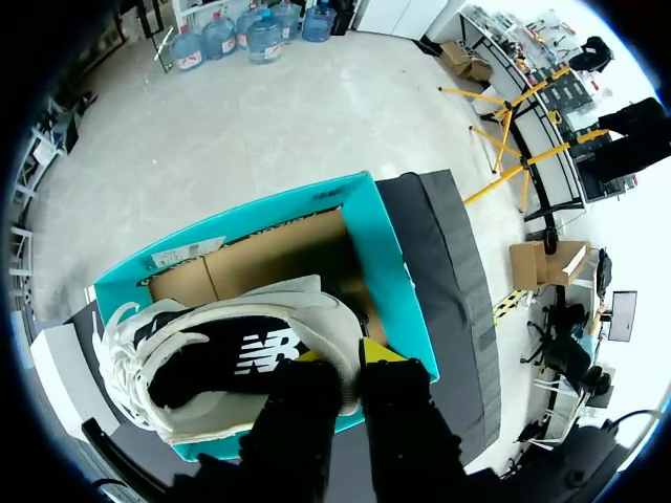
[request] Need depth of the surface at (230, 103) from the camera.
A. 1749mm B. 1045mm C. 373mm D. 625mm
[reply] B.
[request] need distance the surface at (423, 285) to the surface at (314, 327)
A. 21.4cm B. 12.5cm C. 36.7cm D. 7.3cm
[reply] C.
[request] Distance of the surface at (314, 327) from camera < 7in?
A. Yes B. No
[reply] A.
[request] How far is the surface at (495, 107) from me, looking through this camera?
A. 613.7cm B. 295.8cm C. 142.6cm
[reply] C.
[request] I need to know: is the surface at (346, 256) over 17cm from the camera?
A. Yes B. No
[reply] A.
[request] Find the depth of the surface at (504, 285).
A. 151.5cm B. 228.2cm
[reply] A.
